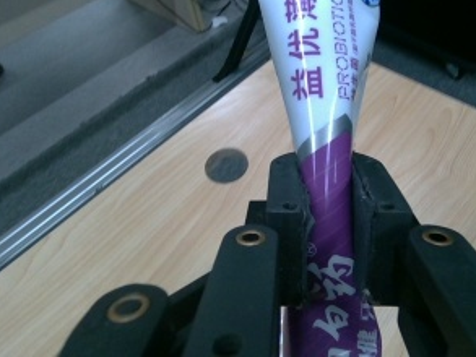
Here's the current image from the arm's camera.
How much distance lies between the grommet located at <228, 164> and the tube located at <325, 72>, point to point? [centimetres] 32.7
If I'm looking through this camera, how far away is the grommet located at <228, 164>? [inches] 16.0
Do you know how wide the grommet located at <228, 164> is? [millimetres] 49
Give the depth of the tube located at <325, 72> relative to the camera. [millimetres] 89
